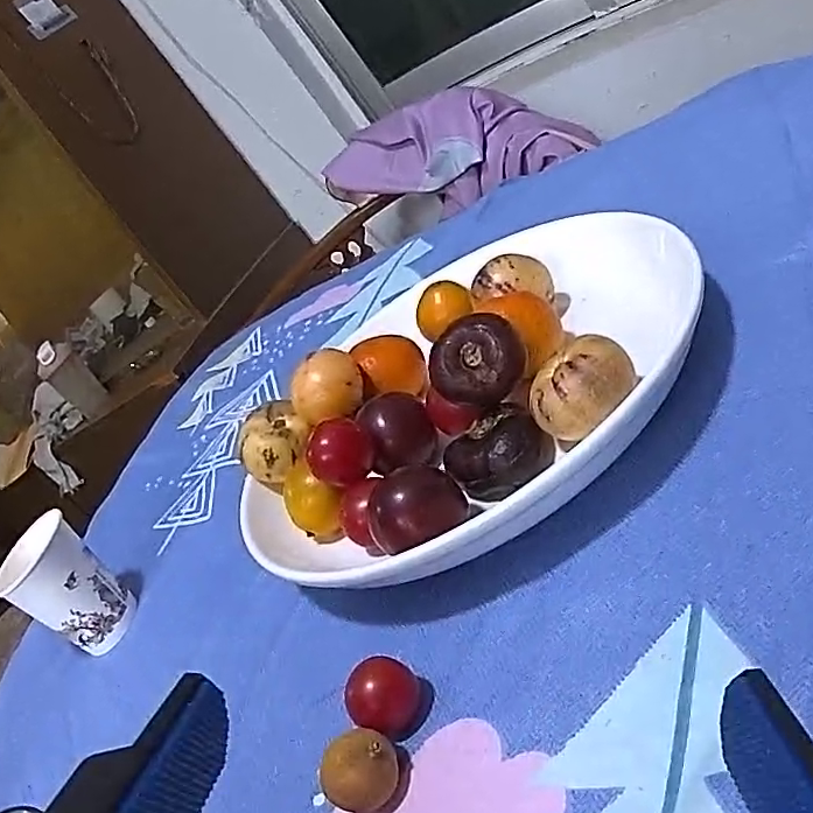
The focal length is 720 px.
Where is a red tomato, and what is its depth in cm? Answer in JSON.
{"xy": [383, 695], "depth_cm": 23.8}
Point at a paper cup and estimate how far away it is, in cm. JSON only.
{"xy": [63, 584], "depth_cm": 39.6}
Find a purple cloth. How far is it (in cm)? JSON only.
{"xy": [461, 148], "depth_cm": 103.4}
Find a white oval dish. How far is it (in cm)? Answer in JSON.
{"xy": [637, 416], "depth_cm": 25.2}
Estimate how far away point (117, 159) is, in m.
1.097
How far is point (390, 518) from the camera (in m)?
0.268
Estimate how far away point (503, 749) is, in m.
0.221
